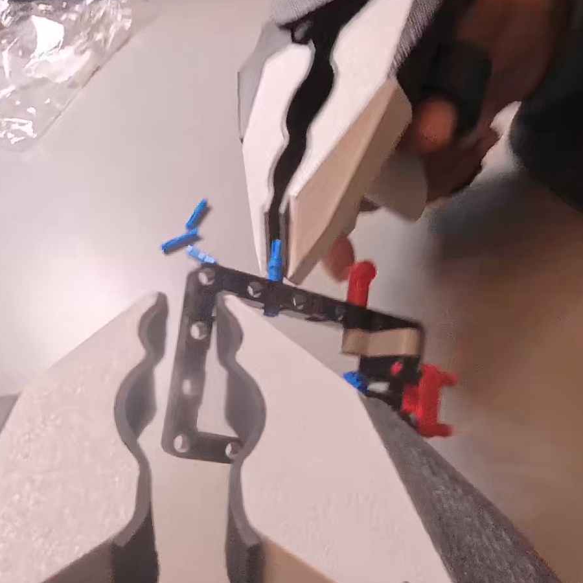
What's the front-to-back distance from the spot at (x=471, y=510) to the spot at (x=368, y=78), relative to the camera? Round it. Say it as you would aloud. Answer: Ten centimetres
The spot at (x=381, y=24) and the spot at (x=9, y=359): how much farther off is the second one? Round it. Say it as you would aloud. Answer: Seven centimetres
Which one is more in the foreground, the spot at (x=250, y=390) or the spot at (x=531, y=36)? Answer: The spot at (x=250, y=390)
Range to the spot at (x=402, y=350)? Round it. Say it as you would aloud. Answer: Seventeen centimetres
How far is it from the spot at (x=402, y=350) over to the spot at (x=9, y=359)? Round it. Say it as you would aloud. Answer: Twenty-one centimetres
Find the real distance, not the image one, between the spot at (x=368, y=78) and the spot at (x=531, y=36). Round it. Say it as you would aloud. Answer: Twelve centimetres
